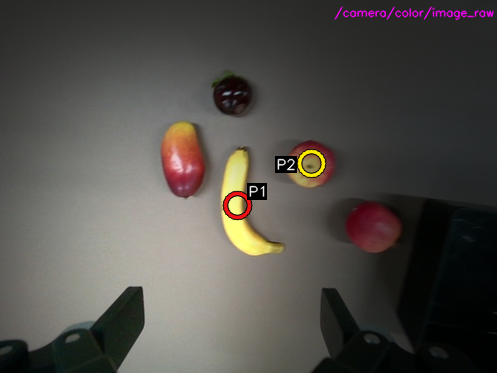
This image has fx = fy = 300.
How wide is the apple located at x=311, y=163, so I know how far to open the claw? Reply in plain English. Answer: I'd say 7.0 cm.
